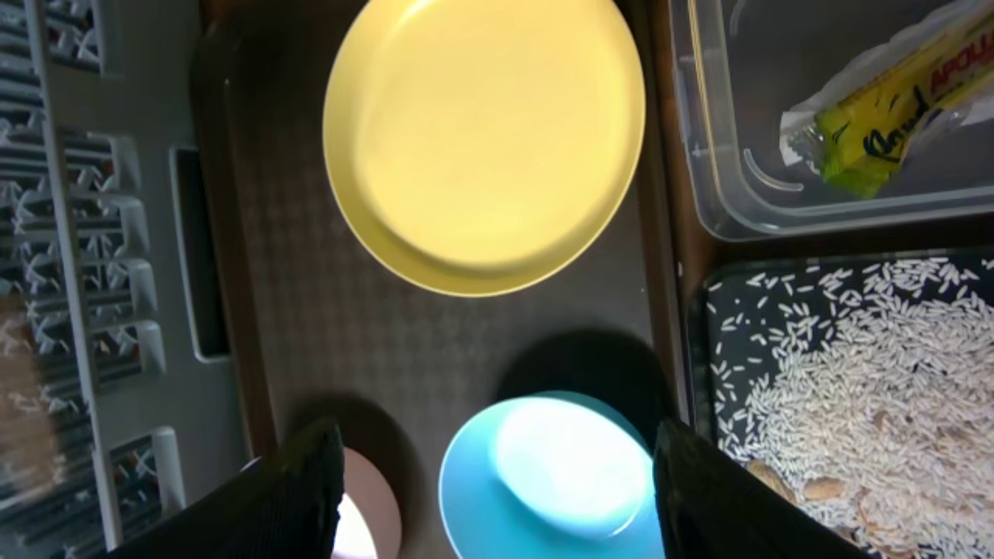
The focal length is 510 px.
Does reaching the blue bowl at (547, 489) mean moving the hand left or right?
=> Right.
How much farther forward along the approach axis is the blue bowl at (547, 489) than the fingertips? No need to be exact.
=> 14 centimetres.
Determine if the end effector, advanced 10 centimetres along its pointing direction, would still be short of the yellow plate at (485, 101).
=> Yes.
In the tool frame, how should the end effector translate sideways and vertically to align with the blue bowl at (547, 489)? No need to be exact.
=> 3 centimetres to the right / 16 centimetres down.
